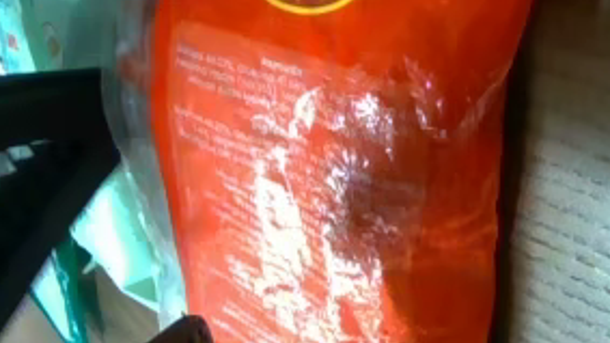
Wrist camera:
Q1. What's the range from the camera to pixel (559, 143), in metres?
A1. 0.11 m

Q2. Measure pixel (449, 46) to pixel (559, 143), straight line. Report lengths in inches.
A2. 1 in

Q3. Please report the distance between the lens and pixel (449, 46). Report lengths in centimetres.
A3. 9 cm

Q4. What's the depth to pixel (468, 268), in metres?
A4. 0.11 m

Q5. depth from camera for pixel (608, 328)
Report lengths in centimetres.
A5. 11 cm

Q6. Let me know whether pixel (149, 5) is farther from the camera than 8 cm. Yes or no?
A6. yes

